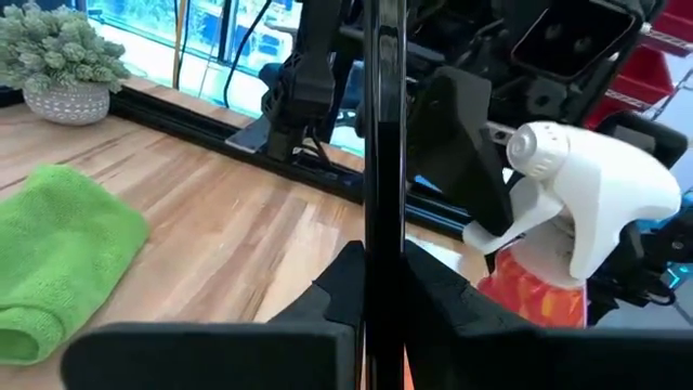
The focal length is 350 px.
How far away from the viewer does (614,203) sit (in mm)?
166

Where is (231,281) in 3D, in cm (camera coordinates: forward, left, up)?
(36.4, 12.4, -8.6)

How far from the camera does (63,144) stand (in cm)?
46.1

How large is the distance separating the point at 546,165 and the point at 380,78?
0.11 metres

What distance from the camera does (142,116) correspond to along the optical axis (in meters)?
0.56

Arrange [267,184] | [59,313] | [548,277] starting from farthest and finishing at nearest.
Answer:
1. [267,184]
2. [59,313]
3. [548,277]

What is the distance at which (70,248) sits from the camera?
11.36 inches

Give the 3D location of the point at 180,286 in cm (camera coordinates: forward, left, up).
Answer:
(33.8, 16.5, -8.5)

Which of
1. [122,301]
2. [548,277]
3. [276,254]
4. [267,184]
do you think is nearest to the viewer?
[548,277]

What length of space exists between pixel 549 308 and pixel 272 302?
25.7cm

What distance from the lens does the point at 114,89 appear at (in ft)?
1.59

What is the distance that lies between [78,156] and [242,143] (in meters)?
0.22

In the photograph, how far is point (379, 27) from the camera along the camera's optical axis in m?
0.08

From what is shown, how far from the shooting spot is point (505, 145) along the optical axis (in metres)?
0.18

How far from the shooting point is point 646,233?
1.787 ft

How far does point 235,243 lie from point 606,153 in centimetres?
36.4

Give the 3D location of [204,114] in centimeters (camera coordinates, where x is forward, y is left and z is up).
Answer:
(63.8, 26.6, 15.4)

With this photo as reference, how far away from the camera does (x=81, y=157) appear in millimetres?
452

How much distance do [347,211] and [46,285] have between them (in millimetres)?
373

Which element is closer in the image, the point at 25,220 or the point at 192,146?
the point at 25,220

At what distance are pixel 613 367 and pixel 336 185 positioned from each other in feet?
1.77

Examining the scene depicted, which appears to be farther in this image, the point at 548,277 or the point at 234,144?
the point at 234,144

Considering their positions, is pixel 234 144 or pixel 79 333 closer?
pixel 79 333
